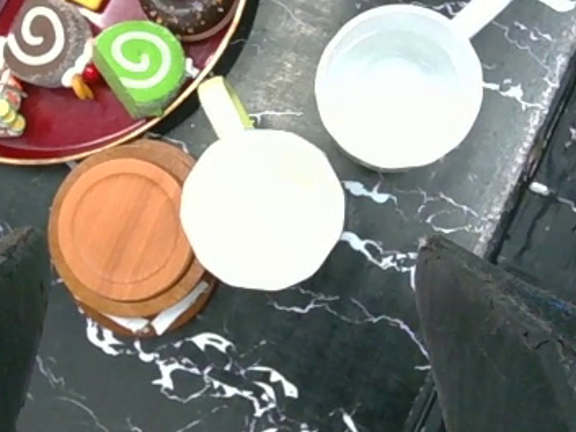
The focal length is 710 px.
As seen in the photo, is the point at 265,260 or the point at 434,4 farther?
the point at 434,4

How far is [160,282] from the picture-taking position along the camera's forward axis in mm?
435

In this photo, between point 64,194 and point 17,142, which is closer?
point 64,194

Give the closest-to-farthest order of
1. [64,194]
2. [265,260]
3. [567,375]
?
[567,375]
[265,260]
[64,194]

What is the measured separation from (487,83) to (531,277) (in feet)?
0.414

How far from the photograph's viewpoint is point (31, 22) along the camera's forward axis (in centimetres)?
44.4

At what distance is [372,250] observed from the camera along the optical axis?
46.5 cm

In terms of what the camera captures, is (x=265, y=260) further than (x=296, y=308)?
No

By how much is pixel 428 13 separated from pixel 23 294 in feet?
0.977

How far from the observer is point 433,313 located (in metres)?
0.141

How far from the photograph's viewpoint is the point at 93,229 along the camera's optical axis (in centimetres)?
43.8

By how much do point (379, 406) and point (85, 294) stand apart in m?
0.201

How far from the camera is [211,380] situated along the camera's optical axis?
0.476m

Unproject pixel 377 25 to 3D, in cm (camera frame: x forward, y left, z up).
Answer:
(37.7, -4.8, 10.3)

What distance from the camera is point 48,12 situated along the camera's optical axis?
17.42 inches

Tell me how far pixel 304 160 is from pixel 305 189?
1.5cm

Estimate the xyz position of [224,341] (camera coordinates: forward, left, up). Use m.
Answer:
(0.475, 0.043, -0.083)

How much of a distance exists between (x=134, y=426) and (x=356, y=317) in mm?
167

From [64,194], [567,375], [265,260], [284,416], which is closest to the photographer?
[567,375]

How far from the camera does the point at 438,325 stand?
137mm

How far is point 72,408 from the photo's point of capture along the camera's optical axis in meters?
0.485

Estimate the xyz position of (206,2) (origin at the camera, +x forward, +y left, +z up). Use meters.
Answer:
(0.437, 0.052, 0.136)

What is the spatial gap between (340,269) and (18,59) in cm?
25.2
